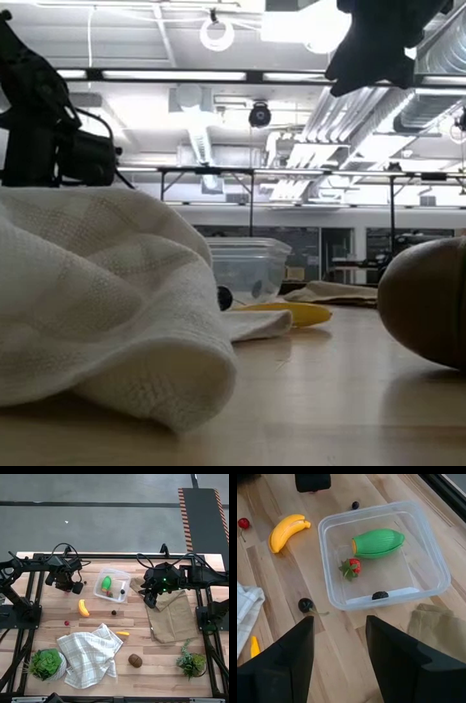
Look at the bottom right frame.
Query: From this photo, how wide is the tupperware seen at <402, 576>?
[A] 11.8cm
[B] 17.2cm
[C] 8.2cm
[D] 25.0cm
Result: B
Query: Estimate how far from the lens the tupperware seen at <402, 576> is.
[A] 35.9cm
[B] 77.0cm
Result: A
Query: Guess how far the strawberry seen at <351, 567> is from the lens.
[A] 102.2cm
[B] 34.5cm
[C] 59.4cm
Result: B
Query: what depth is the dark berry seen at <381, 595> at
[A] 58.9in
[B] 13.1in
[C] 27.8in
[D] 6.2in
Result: B
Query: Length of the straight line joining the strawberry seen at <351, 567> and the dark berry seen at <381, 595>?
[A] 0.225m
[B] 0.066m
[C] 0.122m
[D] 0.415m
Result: B
